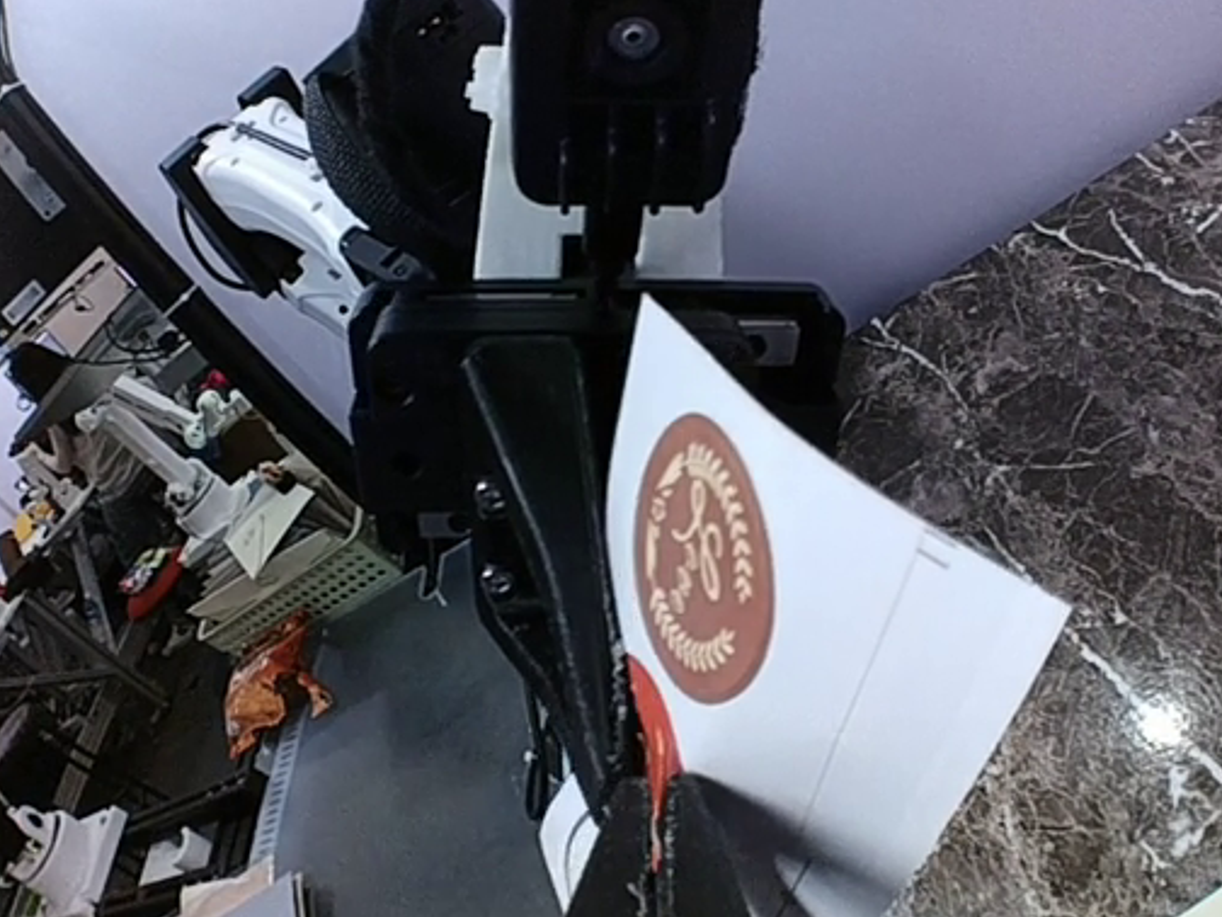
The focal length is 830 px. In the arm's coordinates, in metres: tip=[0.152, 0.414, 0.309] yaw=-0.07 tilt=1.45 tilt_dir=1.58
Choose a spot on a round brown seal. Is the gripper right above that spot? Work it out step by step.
Round brown seal: at (701, 542)
Where the gripper would land: below the picture
Gap right in the picture: about 0.019 m
Gap up in the picture: about 0.019 m
Picture right, in the arm's axes = (cos(yaw), sin(yaw)) = (cos(-0.07), sin(-0.07)) = (0.998, -0.070)
Picture up, in the arm's axes = (-sin(yaw), cos(yaw)) = (0.070, 0.998)
Move = gap right * picture right + gap up * picture up = 0.019 * (0.998, -0.070) + 0.019 * (0.070, 0.998) = (0.020, 0.018) m
New position = tip + move = (0.152, 0.414) + (0.020, 0.018) = (0.172, 0.432) m
Length of the move = sqrt(0.020^2 + 0.018^2) = 0.027 m
Lined up (within 0.02 m)? 0.027 >= 0.02, so no
